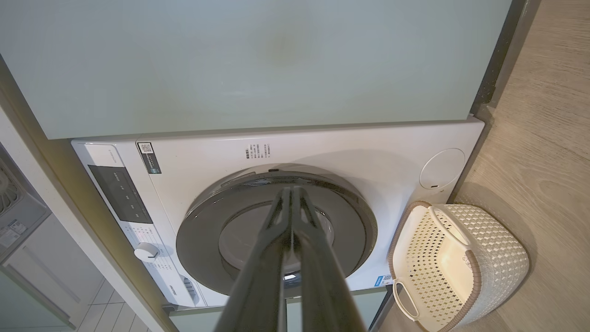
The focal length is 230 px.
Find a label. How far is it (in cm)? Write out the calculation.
Location: (148, 155)
Endpoints: (143, 142), (155, 173)
Apparent size = √((155 − 143)² + (173 − 142)²) = 33 px
Actual size ≈ 6.1 cm
Depth = focal length × actual size ÷ apparent size = 230 × 6.1 ÷ 33 = 42.5 cm
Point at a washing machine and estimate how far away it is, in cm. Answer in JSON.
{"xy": [189, 185], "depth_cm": 43.7}
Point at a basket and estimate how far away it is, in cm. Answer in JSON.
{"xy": [457, 257], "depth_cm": 57.5}
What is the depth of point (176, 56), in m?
0.318
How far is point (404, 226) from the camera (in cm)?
58.2
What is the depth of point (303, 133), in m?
0.412
